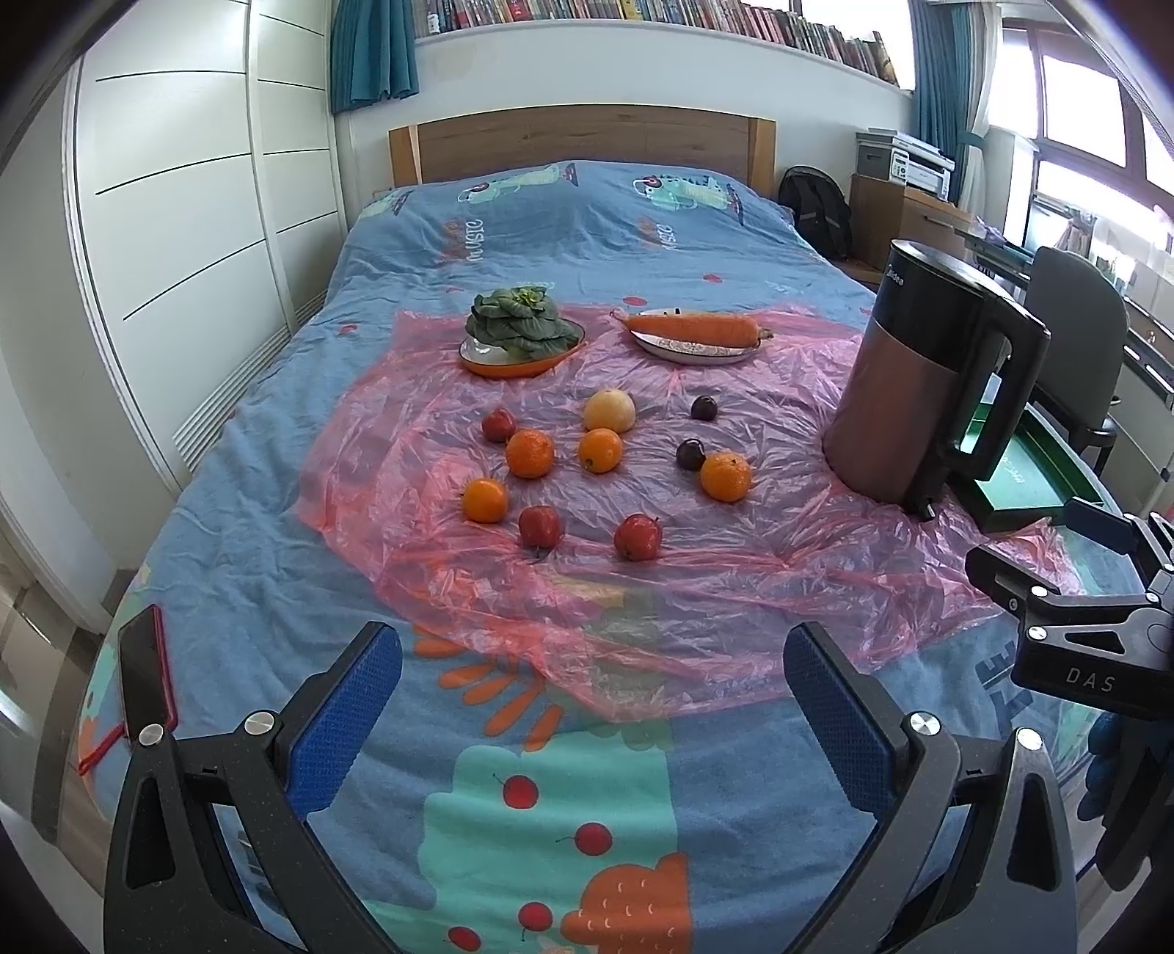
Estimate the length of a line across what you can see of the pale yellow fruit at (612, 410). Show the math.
True size ≈ 5.2 cm
Opposite edges: (584, 407), (635, 413)
Apparent size = sqrt((635 - 584)^2 + (413 - 407)^2) = 51 px
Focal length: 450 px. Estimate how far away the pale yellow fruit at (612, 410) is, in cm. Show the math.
Depth = focal length * true size / apparent size = 450 * 5.2 / 51 = 45.9 cm
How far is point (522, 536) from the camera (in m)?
0.34
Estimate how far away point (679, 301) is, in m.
0.74
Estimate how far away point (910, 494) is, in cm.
35.2
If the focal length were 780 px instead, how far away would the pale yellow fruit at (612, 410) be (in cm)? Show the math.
Depth = focal length * true size / apparent size = 780 * 5.2 / 51 = 79.5 cm
